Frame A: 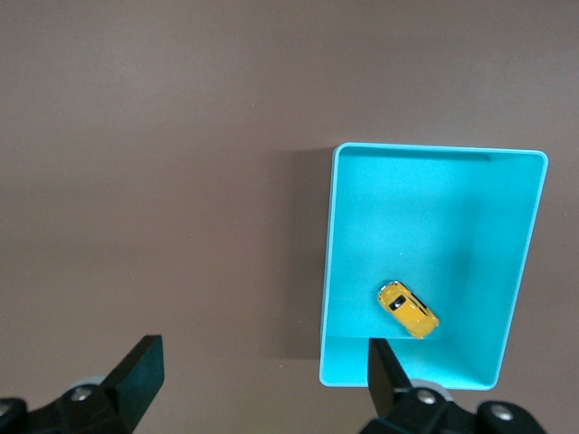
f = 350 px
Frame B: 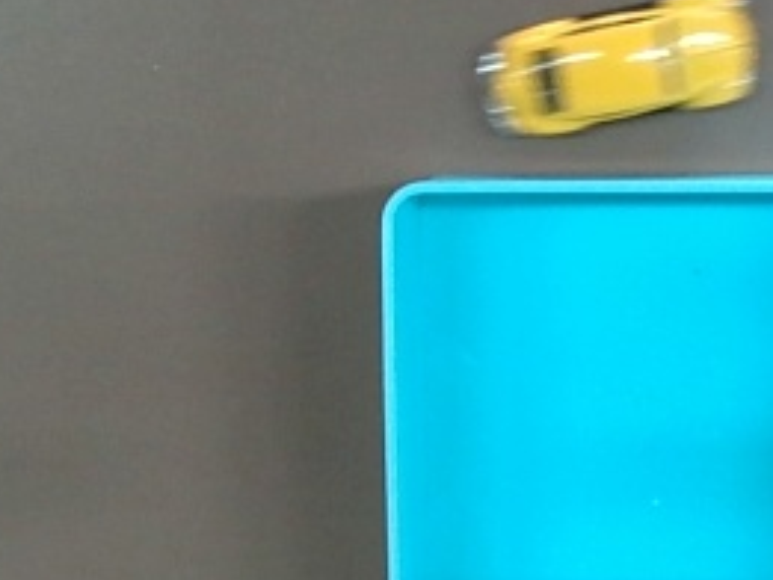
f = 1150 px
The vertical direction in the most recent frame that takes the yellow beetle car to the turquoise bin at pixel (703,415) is down.
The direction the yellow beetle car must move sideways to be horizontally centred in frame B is left.
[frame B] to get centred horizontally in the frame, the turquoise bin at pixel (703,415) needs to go left.
